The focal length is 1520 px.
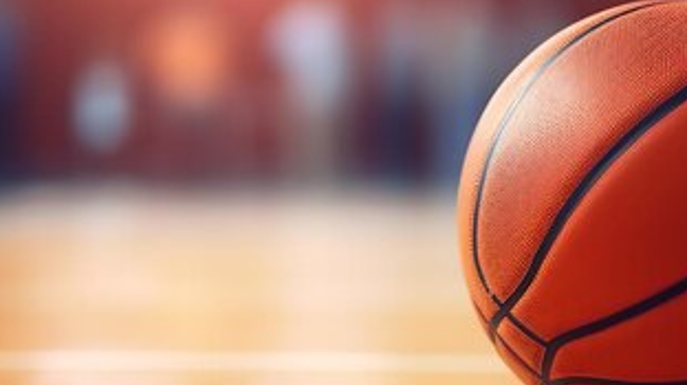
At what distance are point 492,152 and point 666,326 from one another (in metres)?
0.35

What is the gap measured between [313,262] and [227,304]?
47.2 inches

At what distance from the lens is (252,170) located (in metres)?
12.5

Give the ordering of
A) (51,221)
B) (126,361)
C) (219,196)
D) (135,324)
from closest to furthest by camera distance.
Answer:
1. (126,361)
2. (135,324)
3. (51,221)
4. (219,196)

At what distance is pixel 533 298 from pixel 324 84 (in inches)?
426

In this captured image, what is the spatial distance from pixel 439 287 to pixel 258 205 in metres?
4.23

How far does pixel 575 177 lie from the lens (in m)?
1.89

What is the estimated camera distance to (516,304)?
6.37 feet

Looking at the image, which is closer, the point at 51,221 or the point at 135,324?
the point at 135,324

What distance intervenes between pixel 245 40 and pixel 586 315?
11.0m

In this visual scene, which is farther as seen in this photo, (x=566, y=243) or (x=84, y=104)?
(x=84, y=104)

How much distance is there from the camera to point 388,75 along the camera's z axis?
12.7m

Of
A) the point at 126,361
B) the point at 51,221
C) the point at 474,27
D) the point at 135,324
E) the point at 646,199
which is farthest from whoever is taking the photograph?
the point at 474,27

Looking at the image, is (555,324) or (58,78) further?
(58,78)

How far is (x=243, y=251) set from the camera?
18.2ft

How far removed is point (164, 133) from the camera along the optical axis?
12.6m

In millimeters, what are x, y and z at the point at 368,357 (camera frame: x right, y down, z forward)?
(50, 323, 2986)

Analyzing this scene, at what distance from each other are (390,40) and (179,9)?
175 cm

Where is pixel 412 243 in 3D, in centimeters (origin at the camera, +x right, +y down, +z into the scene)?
(27, 20, 596)

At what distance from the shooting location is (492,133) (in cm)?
204

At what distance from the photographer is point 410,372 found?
2785 mm

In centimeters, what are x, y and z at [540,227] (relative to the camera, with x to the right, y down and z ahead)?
(25, 4, 190)

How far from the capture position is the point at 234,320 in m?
3.63
